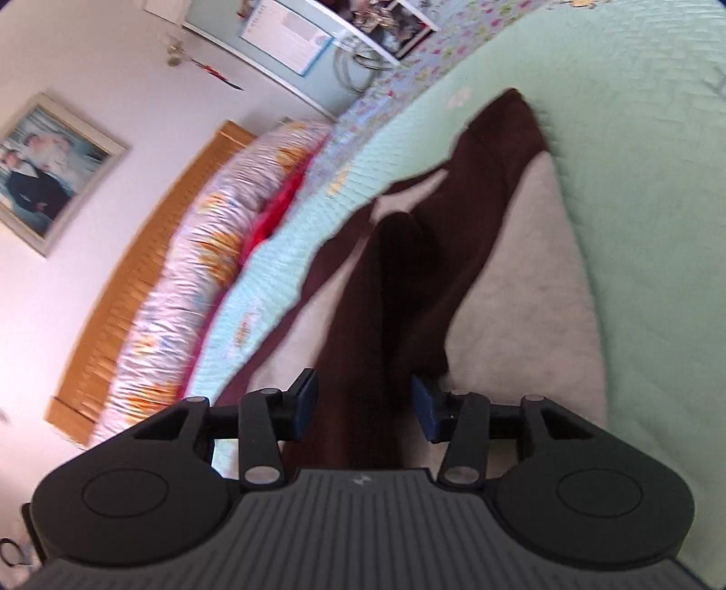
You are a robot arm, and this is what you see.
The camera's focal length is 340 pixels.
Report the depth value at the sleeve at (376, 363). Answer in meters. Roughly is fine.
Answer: Somewhere near 0.14 m.
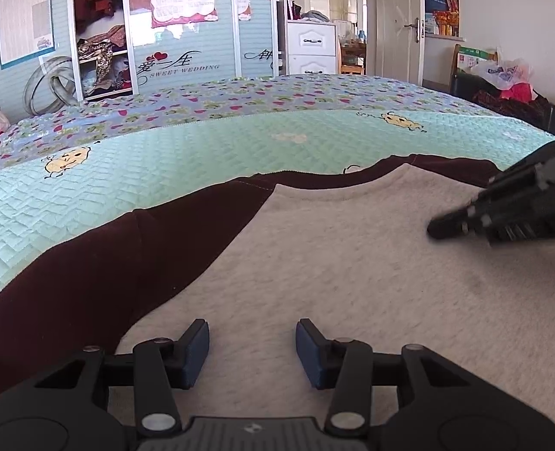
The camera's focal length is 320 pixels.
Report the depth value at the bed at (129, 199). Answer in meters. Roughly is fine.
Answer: Somewhere near 0.28 m.
